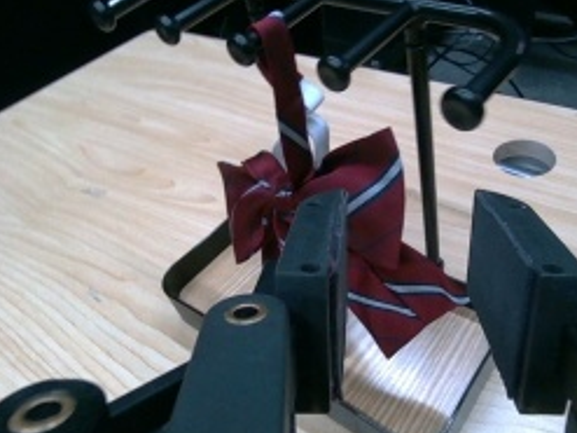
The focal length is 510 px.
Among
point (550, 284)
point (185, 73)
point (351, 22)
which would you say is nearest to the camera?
point (550, 284)

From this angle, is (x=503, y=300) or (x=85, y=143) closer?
(x=503, y=300)

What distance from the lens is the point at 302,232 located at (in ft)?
0.288

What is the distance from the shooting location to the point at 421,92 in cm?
21.0

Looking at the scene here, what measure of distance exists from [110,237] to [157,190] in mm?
57

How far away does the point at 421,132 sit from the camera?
0.224 meters

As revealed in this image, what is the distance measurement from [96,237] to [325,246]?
380 mm

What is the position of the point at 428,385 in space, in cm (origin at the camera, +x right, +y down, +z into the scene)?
(7.5, 9.0, 26.3)

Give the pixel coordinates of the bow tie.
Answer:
(377,225)

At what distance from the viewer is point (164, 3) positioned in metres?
1.478

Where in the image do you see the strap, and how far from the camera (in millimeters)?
(276,64), 199 millimeters

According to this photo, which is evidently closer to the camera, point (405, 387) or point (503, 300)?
point (503, 300)

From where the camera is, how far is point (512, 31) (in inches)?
5.94

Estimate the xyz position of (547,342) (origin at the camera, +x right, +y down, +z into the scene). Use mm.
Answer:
(39, 19, 72)

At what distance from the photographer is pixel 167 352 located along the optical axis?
1.084ft

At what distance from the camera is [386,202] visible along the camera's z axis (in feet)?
0.650

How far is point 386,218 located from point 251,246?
99 mm

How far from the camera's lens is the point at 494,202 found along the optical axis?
3.64 inches

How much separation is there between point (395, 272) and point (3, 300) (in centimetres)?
30.7
